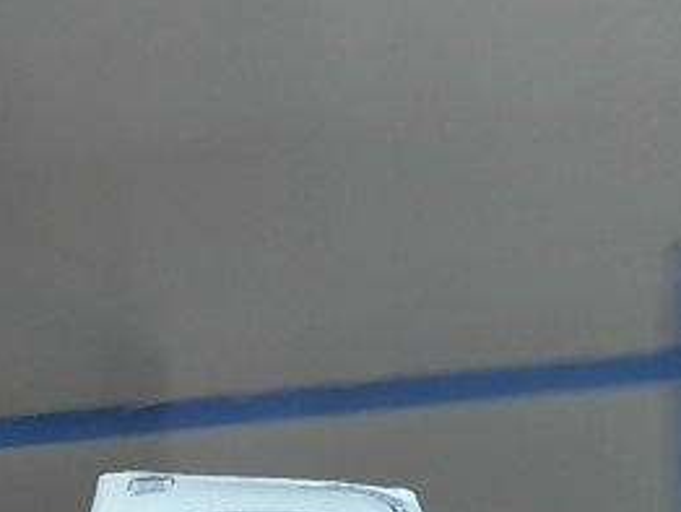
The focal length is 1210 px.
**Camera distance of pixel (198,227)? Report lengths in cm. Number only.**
34.7

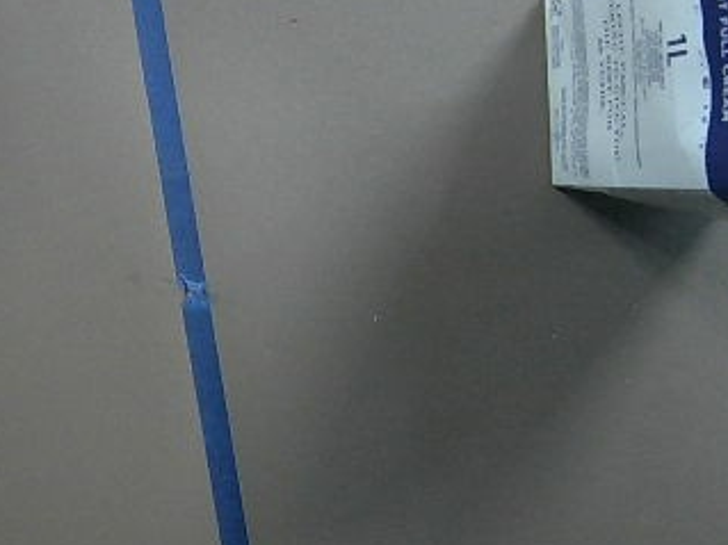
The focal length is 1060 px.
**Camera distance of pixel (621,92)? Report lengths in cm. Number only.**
31.9

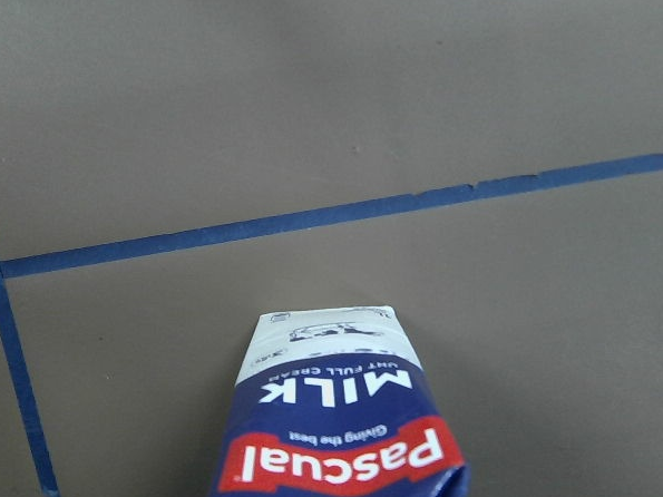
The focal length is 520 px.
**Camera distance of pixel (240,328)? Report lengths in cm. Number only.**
29.1

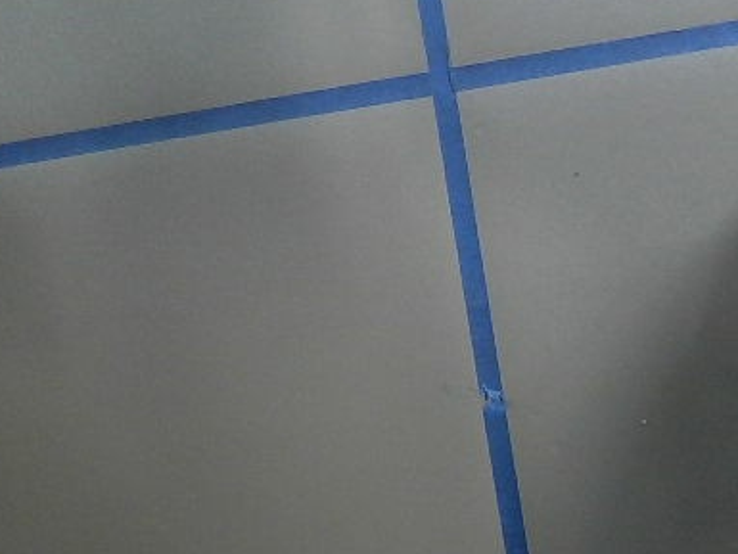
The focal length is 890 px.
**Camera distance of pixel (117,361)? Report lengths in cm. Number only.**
39.3

